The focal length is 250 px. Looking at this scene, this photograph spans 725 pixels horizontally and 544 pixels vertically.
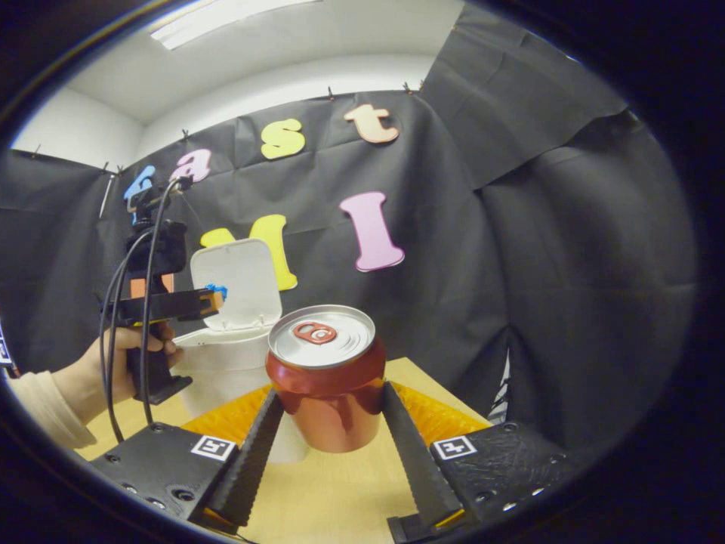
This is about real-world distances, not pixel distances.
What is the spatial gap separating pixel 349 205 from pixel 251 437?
802mm

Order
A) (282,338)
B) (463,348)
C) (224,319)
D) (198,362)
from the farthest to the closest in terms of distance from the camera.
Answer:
(463,348), (224,319), (198,362), (282,338)

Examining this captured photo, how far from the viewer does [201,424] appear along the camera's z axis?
0.229 feet

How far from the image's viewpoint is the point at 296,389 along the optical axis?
0.094 m

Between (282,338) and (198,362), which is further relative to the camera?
(198,362)

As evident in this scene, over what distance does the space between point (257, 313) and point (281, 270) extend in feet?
1.159

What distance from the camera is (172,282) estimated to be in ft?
2.388

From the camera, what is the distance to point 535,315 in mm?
613

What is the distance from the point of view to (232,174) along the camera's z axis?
81.8 centimetres

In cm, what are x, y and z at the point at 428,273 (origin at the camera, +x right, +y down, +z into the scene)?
(22.4, 0.6, 80.0)

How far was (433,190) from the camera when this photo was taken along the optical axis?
808 mm

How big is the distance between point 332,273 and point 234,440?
716mm

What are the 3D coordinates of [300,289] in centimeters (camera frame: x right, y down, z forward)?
(-20.0, 6.3, 77.1)

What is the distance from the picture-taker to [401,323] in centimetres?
79.0

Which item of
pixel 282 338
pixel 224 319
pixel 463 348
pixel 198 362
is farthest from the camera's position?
pixel 463 348

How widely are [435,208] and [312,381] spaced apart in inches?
32.46

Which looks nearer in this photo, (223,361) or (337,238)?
(223,361)

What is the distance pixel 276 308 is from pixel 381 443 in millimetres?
366

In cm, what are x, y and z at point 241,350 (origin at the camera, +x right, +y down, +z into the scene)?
(-15.1, 11.2, 26.4)

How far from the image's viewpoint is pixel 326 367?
92mm

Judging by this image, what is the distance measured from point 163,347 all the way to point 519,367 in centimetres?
100.9

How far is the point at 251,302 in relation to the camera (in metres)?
0.438
